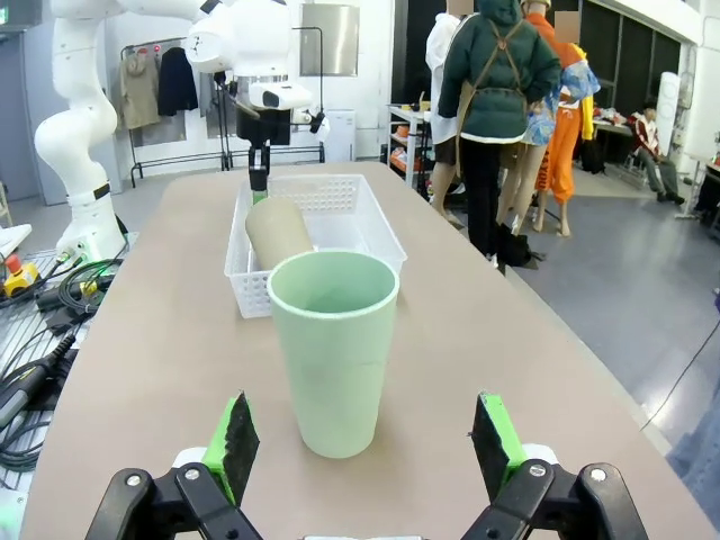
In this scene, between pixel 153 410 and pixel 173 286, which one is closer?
pixel 153 410

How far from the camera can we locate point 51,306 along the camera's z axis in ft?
2.287

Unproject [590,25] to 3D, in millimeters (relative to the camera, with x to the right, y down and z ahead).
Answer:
(2927, -3327, 3973)

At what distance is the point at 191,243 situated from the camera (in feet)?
2.163

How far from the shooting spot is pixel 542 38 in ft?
5.423

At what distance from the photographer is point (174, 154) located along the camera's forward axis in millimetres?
3656

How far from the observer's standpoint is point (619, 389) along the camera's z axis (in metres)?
1.498

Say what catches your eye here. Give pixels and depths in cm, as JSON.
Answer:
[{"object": "green cup", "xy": [335, 350], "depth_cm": 24.6}, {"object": "table", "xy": [170, 339], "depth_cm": 44.6}, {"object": "basket", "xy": [377, 231], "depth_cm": 58.7}, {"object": "tan cup", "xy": [275, 228], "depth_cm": 50.8}]

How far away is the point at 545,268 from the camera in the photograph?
239.5cm

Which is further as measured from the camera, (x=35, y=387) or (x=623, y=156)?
(x=623, y=156)

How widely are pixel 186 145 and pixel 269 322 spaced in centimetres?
382.3

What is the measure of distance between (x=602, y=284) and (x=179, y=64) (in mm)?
3864

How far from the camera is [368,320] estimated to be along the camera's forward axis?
0.240 metres

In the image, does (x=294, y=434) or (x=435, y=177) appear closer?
(x=294, y=434)

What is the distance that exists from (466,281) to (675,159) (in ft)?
22.418

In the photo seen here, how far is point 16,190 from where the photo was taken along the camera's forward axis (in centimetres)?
343.4

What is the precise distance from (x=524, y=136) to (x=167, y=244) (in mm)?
2031

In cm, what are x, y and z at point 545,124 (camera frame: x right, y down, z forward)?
(101.2, -88.2, 202.0)
